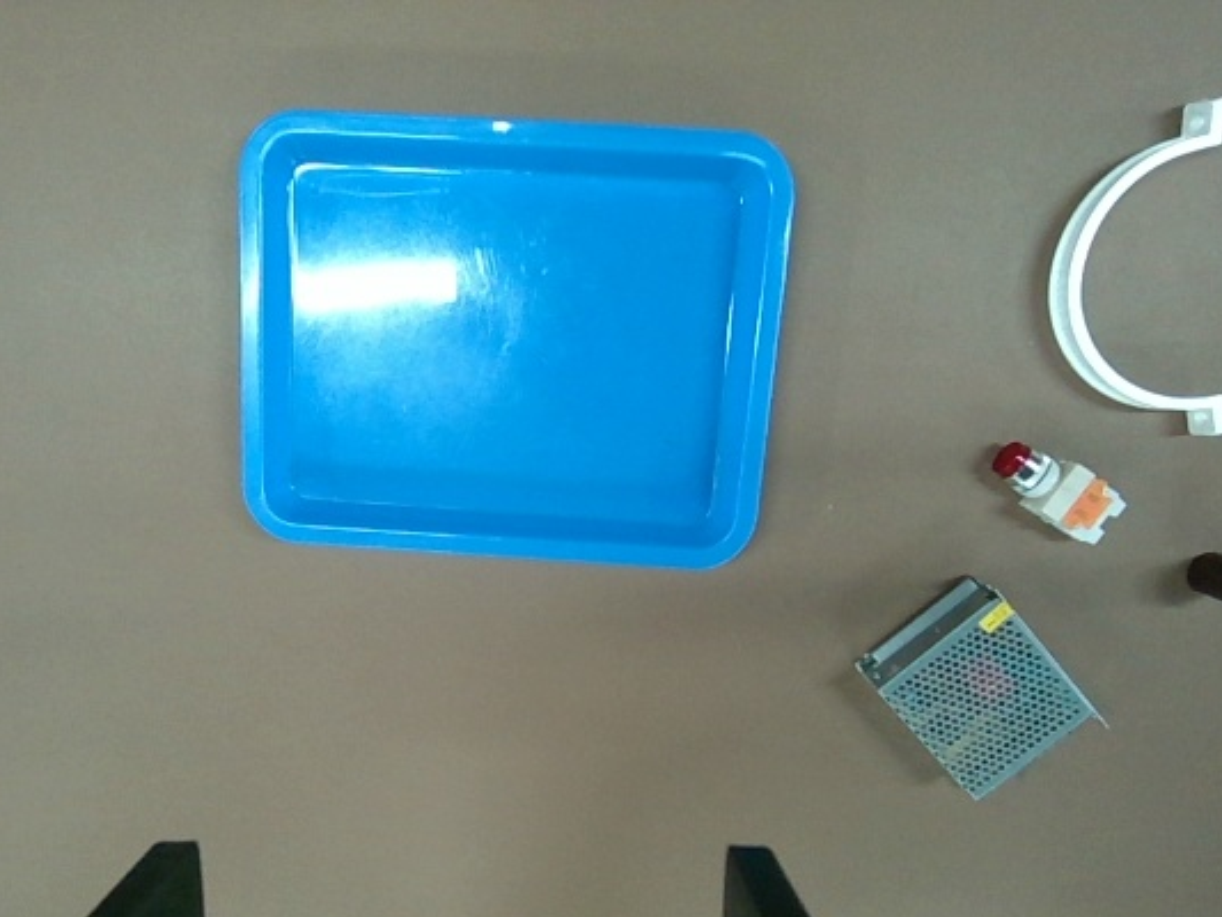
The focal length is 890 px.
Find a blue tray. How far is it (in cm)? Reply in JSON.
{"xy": [507, 322], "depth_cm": 57.1}
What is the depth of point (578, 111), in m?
0.542
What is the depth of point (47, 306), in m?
0.580
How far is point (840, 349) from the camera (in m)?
0.569
